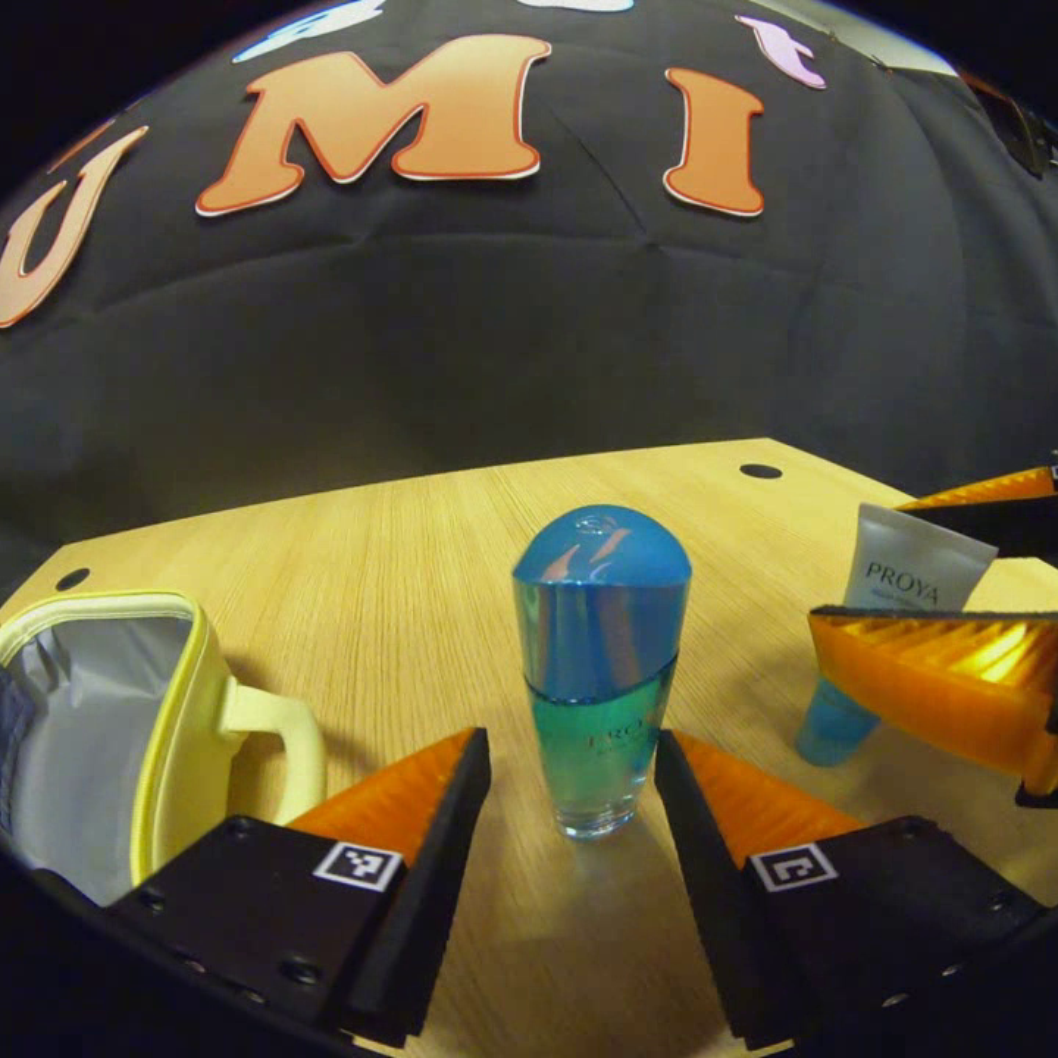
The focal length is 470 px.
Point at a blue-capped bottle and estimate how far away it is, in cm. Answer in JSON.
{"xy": [606, 570], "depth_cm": 9.1}
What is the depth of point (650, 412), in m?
0.618
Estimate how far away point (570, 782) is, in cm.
12.8
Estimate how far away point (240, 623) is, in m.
0.305
